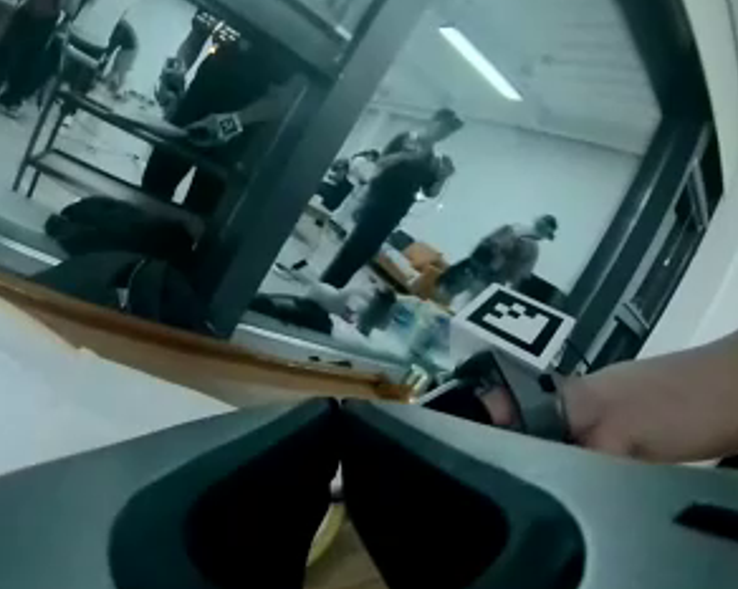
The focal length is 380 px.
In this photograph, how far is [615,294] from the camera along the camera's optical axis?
1.69m

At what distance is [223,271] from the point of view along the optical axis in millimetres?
683

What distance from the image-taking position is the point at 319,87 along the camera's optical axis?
1.986 feet

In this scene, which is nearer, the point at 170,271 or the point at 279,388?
the point at 279,388

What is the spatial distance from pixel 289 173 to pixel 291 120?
0.11 meters

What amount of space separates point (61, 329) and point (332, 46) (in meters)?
0.60

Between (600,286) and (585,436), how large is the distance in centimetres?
181.2

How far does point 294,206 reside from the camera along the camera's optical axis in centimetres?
67.1

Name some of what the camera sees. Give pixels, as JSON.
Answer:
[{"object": "slipper", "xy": [6, 372]}]

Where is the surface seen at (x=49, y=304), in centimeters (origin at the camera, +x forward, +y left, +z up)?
(22.8, 23.2, -1.7)

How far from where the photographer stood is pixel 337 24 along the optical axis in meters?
0.55

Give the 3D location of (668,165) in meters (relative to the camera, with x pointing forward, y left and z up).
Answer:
(1.589, -1.501, 0.564)

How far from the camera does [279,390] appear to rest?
1.168 feet

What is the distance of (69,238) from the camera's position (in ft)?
2.19

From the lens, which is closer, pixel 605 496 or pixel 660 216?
pixel 605 496

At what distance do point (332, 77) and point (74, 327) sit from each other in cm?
56.1

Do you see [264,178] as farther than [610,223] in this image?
No

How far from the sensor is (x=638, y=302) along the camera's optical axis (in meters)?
1.98
